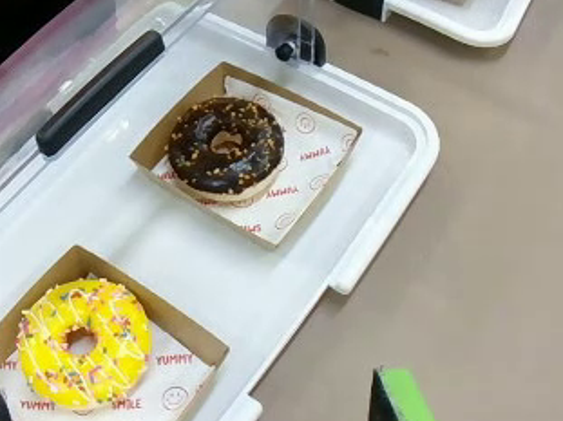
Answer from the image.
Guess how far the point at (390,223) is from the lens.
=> about 490 mm
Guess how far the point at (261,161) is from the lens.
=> about 511 mm
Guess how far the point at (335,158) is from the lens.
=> about 528 mm
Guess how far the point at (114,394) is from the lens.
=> about 413 mm
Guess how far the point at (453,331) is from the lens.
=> about 475 mm
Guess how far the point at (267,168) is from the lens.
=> about 510 mm
